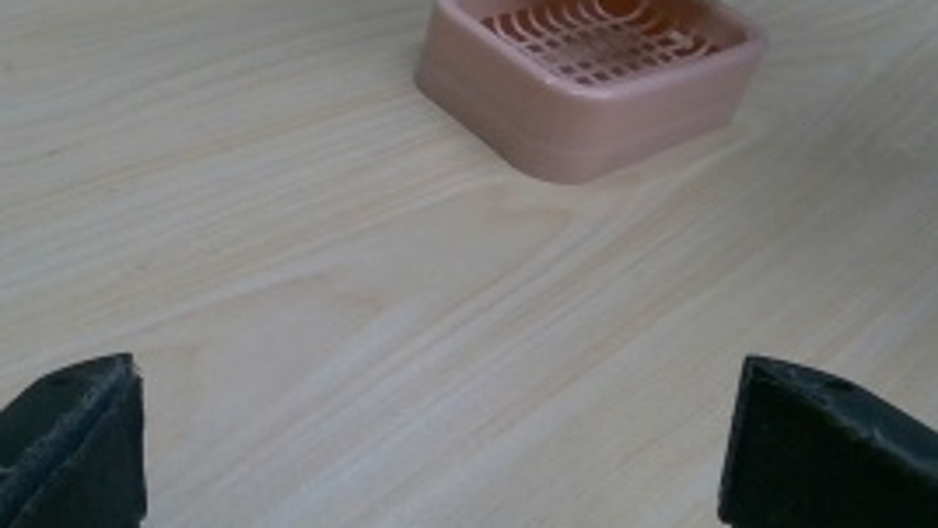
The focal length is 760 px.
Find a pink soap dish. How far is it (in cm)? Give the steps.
Location: (586, 61)
Edges: (427, 27), (734, 114)
Size in pixels = √((734 - 427)² + (114 - 27)²) = 319 px
Real size ≈ 12.5 cm
Depth = focal length · real size / size in pixels = 760 · 12.5 / 319 = 29.8 cm
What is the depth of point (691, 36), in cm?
30.7
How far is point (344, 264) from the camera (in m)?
0.22
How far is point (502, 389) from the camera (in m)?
0.20
